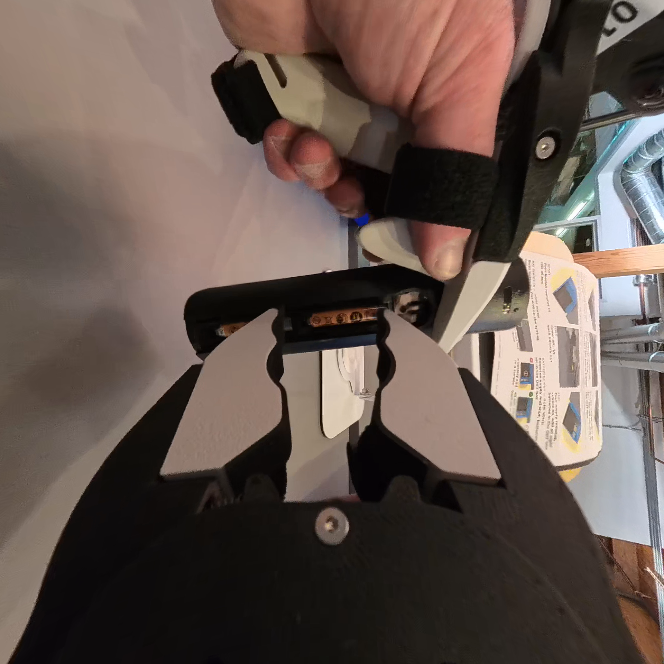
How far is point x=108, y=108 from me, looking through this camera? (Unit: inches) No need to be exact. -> That's 6 in.
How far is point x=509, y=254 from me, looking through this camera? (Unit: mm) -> 104 mm, roughly.
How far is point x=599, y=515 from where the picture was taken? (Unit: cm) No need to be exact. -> Around 351 cm.
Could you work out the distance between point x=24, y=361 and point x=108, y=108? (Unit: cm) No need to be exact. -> 13 cm
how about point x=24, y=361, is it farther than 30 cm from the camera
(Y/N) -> N
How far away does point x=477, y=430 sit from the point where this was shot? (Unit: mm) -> Approximately 72 mm.
